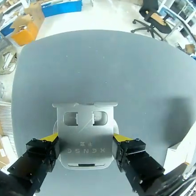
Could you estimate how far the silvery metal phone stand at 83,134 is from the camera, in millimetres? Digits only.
96
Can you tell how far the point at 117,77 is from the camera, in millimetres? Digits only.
233
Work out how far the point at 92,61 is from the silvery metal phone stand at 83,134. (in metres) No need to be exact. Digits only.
0.19
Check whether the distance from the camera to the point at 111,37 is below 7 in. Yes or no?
No
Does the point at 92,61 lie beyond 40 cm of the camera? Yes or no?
No
